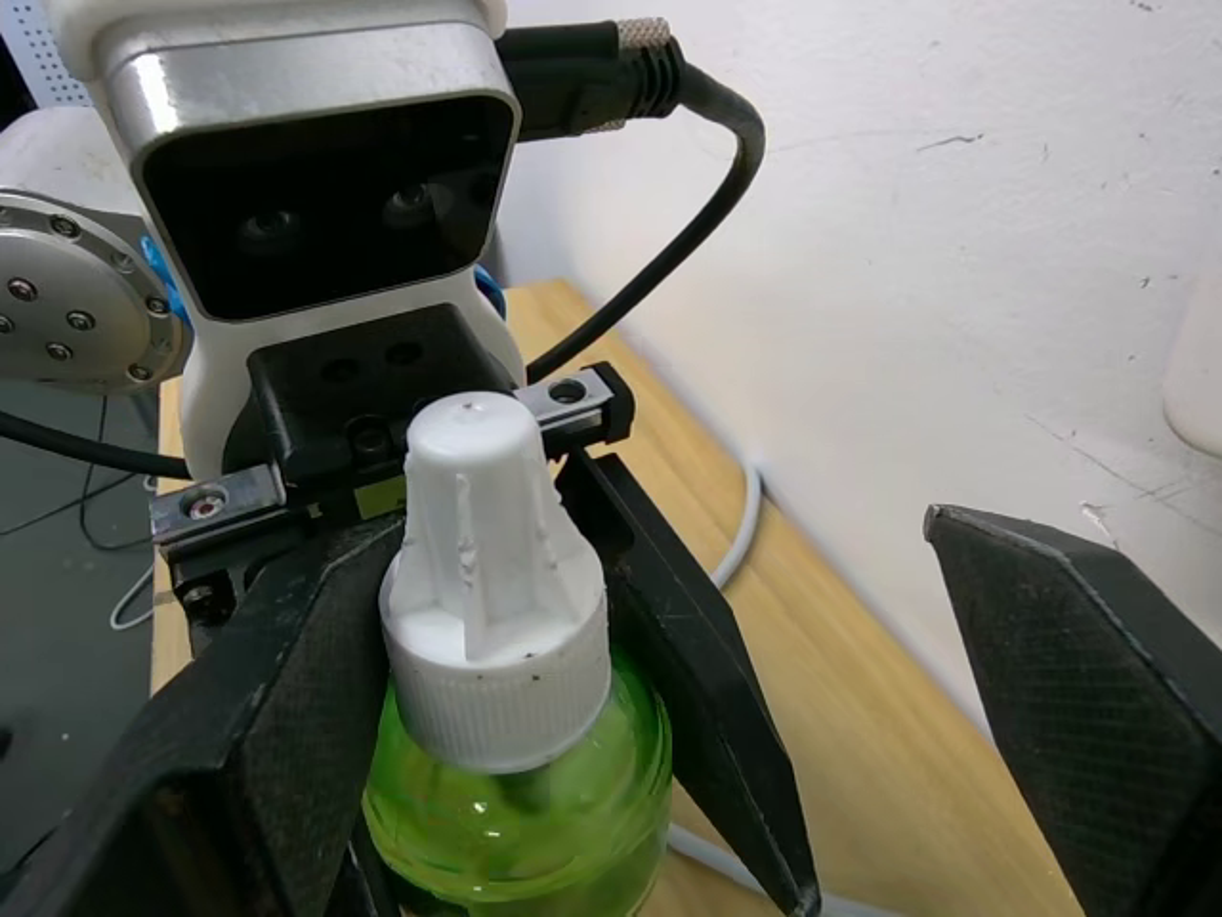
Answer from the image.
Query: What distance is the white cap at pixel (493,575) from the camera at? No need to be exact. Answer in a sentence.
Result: Relative to the camera, the white cap at pixel (493,575) sits at a depth of 8 cm.
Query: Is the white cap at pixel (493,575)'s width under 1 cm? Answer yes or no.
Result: No.
